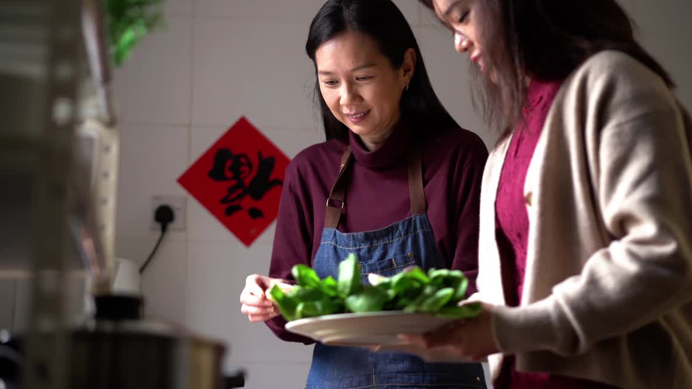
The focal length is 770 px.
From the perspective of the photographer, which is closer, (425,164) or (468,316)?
(468,316)

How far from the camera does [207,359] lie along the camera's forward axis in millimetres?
663

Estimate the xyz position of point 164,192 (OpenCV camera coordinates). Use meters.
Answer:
(-0.62, -0.01, 2.63)

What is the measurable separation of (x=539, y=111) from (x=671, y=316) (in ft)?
1.03

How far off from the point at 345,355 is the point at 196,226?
126 cm

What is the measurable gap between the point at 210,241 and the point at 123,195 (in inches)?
12.9

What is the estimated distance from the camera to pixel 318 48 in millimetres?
1592

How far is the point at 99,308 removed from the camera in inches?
25.4

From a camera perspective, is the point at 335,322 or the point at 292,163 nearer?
the point at 335,322

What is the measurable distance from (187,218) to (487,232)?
1686 millimetres

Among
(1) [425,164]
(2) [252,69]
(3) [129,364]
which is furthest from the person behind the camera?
(2) [252,69]

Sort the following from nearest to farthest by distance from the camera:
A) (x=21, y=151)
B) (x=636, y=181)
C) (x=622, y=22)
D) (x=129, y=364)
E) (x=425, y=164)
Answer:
(x=21, y=151), (x=129, y=364), (x=636, y=181), (x=622, y=22), (x=425, y=164)

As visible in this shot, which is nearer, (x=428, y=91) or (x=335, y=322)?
(x=335, y=322)

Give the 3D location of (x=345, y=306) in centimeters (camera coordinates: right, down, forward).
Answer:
(0, 14, 98)

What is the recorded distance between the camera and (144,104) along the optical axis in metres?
2.66

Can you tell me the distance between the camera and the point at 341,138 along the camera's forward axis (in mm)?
1700

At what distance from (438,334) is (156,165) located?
1874mm

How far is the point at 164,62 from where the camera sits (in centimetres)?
270

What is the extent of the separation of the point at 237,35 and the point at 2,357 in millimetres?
2217

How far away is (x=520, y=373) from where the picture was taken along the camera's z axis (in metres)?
1.03

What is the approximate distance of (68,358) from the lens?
0.55 meters

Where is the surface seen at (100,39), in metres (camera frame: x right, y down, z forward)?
(-0.20, -0.12, 0.62)

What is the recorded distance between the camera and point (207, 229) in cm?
263
